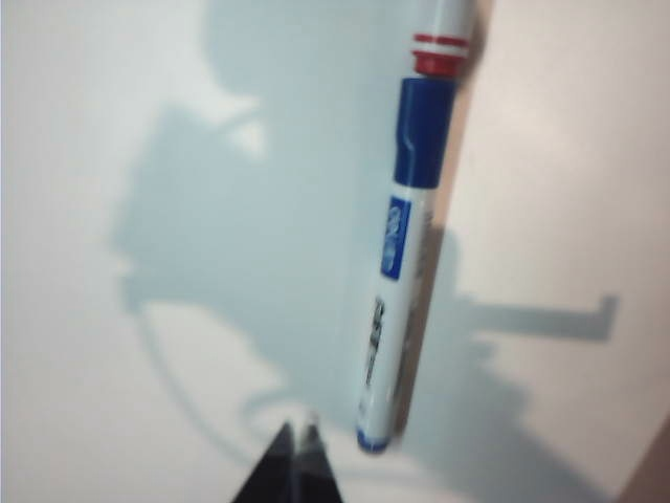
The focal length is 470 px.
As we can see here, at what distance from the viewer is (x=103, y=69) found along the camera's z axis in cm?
16.2

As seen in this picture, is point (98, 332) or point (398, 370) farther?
point (98, 332)

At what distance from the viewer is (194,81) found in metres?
0.158

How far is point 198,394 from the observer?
0.216 m

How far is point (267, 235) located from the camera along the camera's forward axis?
0.580 feet

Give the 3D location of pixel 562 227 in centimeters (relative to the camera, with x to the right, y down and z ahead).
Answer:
(7.1, -0.8, 15.5)

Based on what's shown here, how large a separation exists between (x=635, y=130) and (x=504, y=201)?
41mm

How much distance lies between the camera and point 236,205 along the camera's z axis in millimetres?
174

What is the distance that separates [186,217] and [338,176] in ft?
0.202

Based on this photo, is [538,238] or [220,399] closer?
[538,238]

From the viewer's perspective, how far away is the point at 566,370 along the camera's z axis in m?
0.176

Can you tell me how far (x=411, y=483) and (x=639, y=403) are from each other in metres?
0.099

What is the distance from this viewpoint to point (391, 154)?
15.6 cm

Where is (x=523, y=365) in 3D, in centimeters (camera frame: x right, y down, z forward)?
(6.7, 4.2, 17.8)

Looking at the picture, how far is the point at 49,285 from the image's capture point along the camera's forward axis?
207 millimetres

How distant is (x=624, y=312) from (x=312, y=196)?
114 mm

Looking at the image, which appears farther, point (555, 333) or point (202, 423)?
point (202, 423)

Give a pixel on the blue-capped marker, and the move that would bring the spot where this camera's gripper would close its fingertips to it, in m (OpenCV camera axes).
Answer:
(403, 262), offset (0.029, -0.035, 0.061)
